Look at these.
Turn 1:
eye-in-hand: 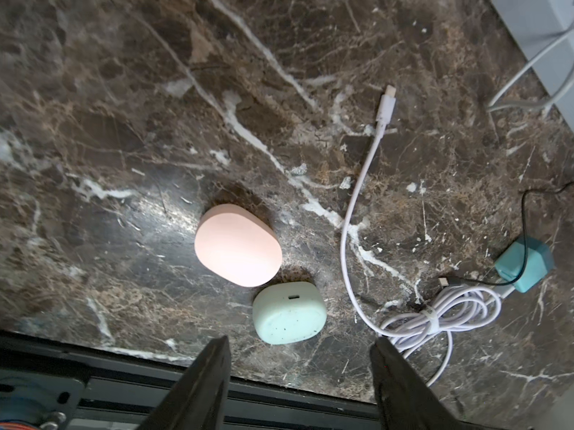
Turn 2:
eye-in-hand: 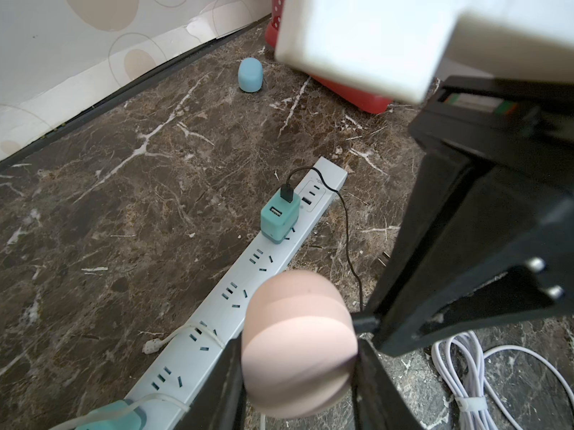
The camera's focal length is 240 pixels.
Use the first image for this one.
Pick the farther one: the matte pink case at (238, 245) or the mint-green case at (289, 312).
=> The mint-green case.
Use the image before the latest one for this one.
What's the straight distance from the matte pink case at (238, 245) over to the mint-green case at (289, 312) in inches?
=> 2.5 inches.
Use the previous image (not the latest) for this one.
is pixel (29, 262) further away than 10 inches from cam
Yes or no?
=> No.
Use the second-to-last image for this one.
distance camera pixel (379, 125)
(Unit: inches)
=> 6.6 inches.
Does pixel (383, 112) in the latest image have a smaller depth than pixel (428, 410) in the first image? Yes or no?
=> No.
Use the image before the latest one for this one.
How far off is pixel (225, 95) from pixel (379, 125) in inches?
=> 4.1 inches.
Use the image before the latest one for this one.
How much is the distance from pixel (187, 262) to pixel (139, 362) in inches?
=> 3.5 inches.
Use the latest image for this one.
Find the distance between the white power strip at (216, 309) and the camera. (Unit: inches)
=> 9.3 inches.
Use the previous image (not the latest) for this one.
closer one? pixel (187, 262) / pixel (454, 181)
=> Pixel (187, 262).
